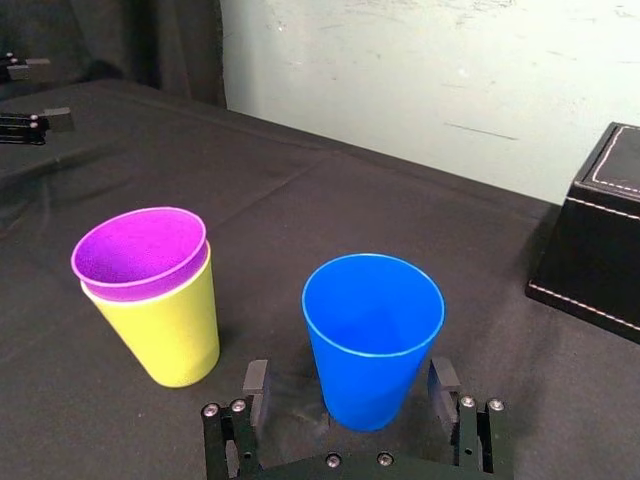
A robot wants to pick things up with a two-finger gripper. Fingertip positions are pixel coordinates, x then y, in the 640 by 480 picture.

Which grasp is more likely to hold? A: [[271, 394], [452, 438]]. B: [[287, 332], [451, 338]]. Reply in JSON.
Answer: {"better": "B", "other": "slips"}

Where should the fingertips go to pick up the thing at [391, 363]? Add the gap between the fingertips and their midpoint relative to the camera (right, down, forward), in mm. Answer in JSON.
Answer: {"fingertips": [[284, 330], [456, 350]], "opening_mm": 85, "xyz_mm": [22, 47, 195]}

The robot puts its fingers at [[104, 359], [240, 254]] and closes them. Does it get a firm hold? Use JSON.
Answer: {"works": true}

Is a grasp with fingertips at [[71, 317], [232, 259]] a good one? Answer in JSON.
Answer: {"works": true}

